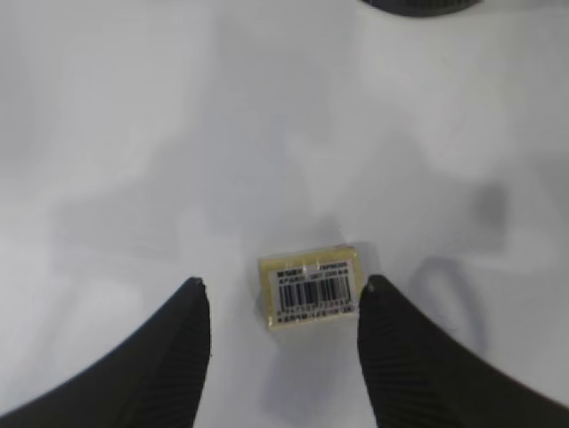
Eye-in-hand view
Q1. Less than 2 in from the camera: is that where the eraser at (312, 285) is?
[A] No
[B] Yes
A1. [A]

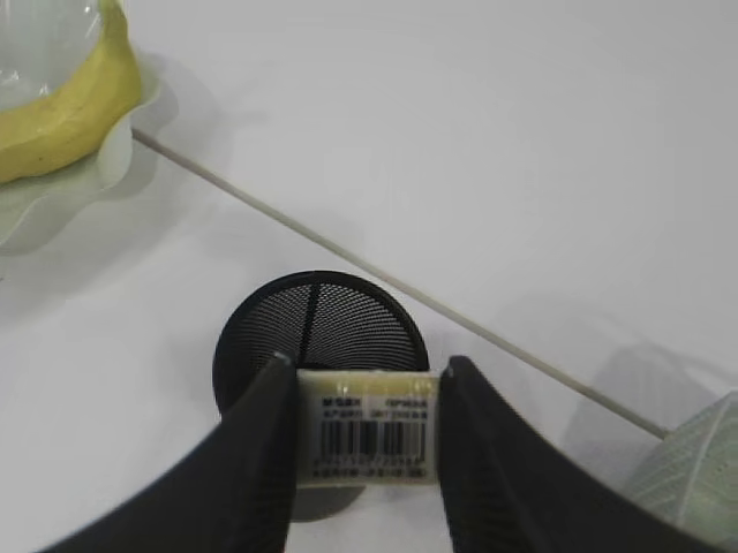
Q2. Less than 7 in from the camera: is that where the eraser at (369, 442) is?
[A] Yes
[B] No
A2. [A]

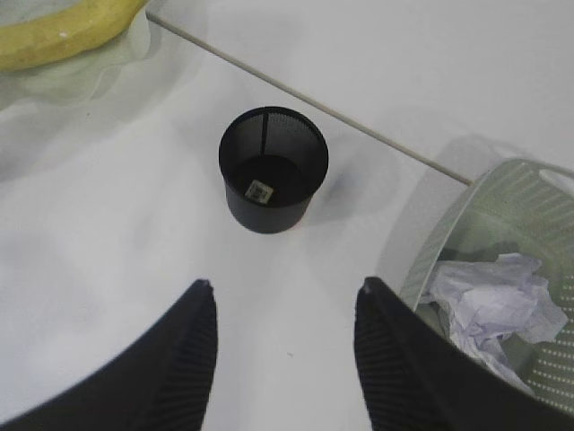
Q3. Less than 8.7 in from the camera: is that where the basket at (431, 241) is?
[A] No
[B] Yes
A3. [A]

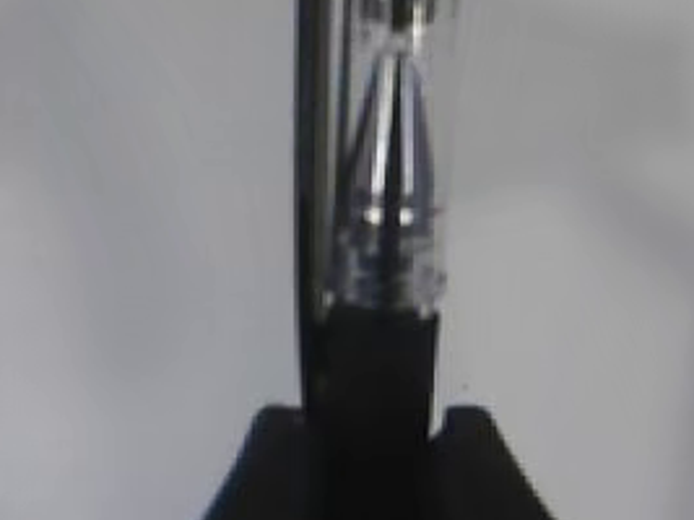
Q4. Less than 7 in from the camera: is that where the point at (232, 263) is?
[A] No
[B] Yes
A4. [A]

